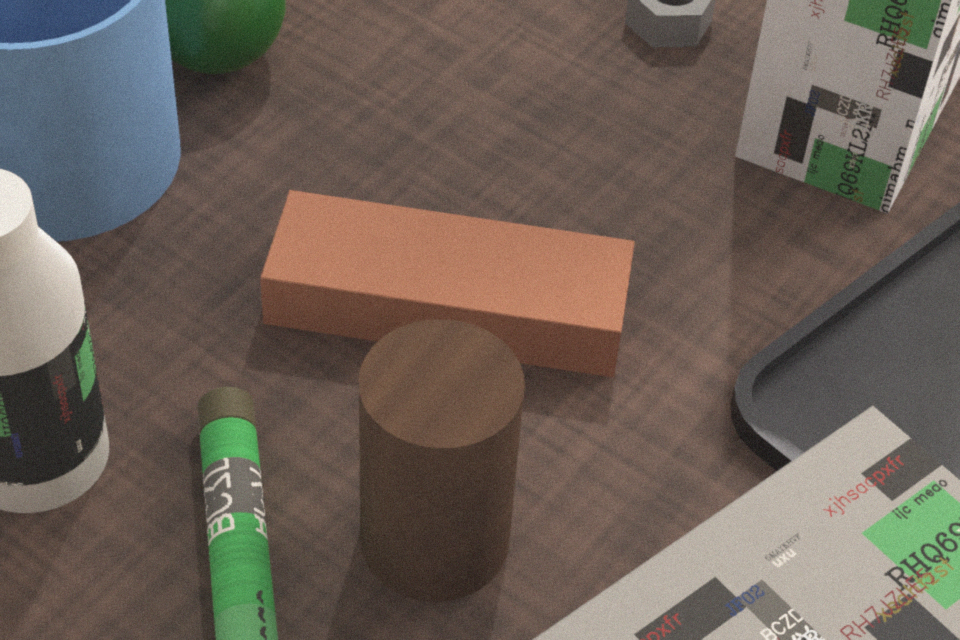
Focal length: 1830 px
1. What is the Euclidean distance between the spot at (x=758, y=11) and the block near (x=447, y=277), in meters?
0.224 m.
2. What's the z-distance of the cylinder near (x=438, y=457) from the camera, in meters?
0.520 m.
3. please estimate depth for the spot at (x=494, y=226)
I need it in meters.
0.651 m.
